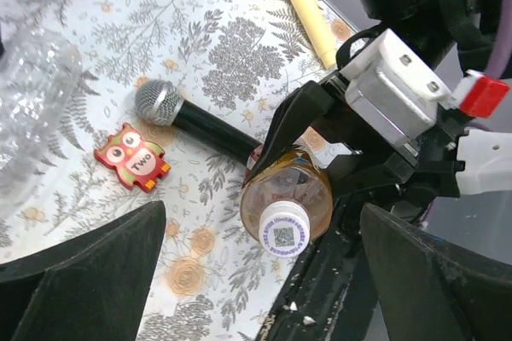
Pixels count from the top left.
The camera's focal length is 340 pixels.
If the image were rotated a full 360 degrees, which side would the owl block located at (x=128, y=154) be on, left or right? left
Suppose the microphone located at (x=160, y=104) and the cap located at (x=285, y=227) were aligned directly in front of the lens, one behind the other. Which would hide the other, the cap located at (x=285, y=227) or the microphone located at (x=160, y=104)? the cap
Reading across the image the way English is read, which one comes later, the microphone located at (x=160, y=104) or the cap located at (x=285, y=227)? the cap
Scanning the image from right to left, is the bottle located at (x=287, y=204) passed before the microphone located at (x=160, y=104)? yes
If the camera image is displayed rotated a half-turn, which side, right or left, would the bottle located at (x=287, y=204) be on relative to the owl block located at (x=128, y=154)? left
